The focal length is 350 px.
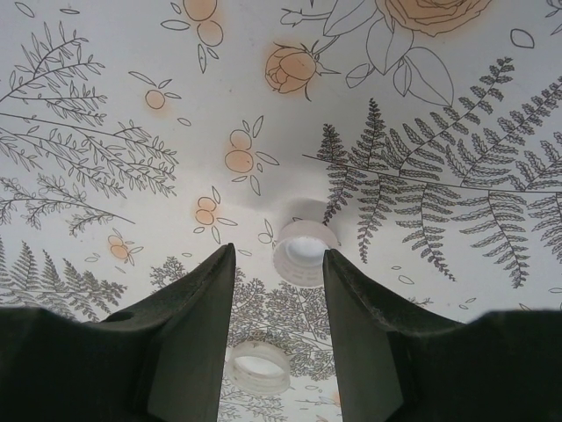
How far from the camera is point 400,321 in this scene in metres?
0.071

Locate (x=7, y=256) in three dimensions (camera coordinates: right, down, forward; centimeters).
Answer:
(-17.1, 2.9, 21.3)

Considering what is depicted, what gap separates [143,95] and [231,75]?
40mm

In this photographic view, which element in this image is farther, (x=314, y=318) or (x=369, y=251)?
(x=314, y=318)

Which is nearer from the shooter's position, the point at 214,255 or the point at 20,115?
the point at 214,255

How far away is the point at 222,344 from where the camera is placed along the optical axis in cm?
11.6

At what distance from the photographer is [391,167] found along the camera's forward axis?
0.142 m

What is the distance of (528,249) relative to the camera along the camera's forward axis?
15.1cm

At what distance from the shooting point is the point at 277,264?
6.90 inches

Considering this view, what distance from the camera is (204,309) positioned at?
89mm

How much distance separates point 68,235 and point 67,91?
8.5cm

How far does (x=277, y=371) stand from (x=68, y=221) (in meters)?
0.156

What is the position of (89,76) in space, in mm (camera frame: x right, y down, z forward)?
(-81, -55, 143)

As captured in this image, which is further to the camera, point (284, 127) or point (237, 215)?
point (237, 215)

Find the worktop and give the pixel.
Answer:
[105,79]

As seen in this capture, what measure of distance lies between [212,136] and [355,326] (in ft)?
0.329

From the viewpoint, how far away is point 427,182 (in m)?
0.143

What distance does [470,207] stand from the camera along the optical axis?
145 mm
